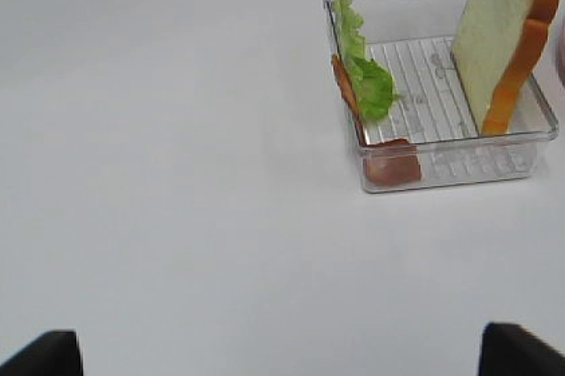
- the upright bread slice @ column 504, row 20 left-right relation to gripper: right
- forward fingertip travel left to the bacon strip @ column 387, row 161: 0.33 m
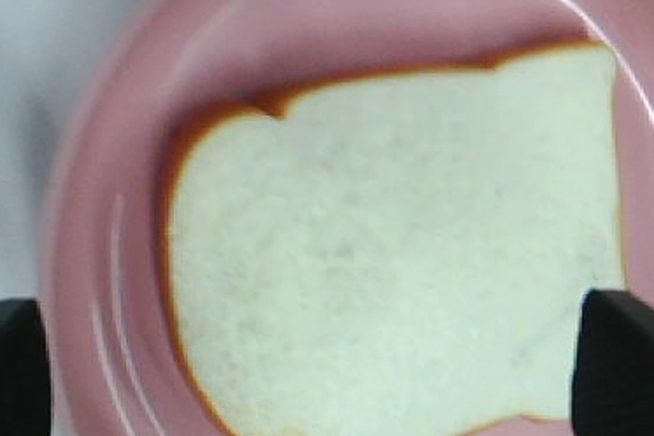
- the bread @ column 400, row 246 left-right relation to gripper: right
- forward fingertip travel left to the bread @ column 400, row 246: 0.10 m
